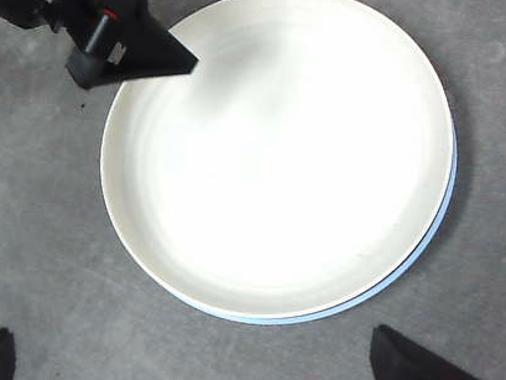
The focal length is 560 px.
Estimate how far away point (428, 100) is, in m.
0.319
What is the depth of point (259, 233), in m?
0.341
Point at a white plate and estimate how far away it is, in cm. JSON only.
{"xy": [276, 151], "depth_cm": 35.5}
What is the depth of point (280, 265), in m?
0.328
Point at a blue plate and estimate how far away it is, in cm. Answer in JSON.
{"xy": [431, 229], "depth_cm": 29.3}
